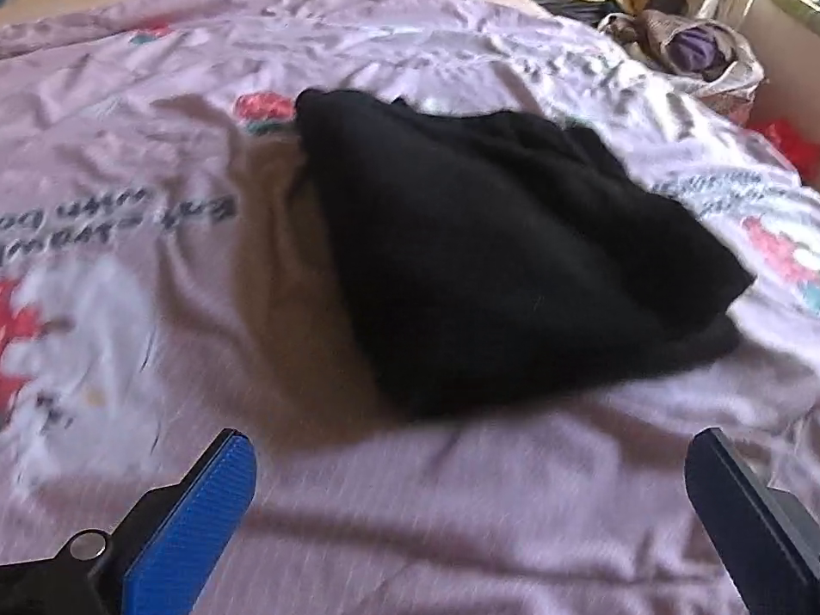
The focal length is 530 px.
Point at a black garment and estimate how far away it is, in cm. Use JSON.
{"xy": [512, 252], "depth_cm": 22.7}
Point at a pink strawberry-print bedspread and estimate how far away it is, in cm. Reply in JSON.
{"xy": [123, 156], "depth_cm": 30.3}
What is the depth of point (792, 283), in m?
0.374
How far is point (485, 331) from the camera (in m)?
0.203
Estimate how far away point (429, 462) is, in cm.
20.4
